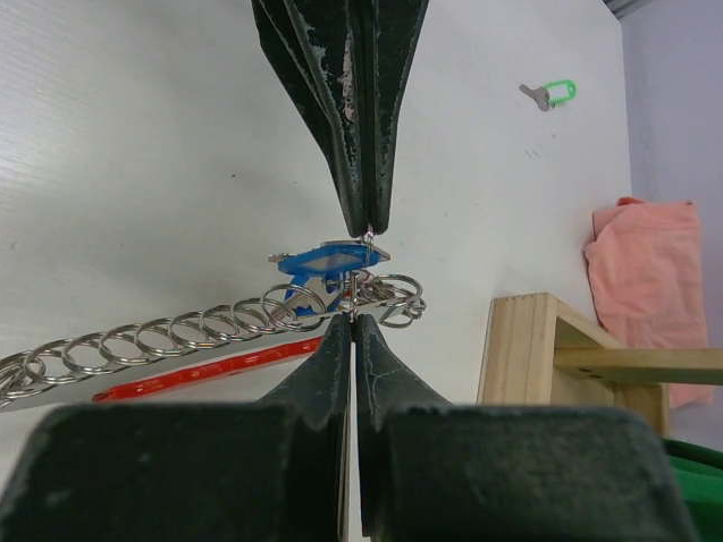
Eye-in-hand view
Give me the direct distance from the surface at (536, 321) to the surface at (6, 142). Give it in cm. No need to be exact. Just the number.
33
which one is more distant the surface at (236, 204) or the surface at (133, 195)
surface at (236, 204)
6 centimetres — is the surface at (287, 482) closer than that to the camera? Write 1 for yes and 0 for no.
1
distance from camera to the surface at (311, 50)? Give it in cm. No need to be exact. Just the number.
10
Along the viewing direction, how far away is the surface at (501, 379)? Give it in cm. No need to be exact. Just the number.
33
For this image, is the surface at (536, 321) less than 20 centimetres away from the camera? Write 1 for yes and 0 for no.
0
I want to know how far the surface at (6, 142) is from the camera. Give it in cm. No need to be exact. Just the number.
18
